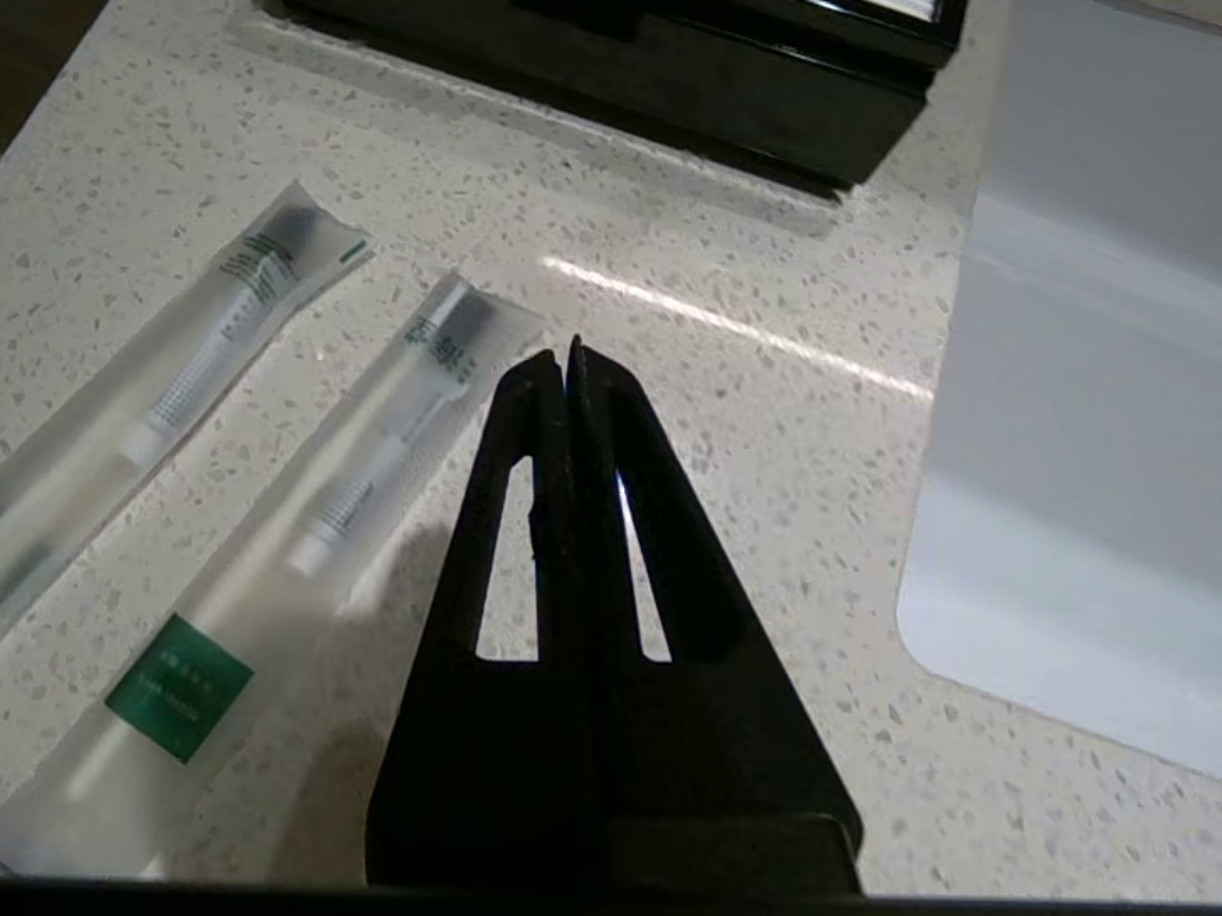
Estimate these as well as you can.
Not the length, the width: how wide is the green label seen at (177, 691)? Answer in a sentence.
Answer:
Side to side, the width of the green label seen at (177, 691) is about 0.026 meters.
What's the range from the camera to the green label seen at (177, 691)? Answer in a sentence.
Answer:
The z-distance from the camera to the green label seen at (177, 691) is 0.230 meters.
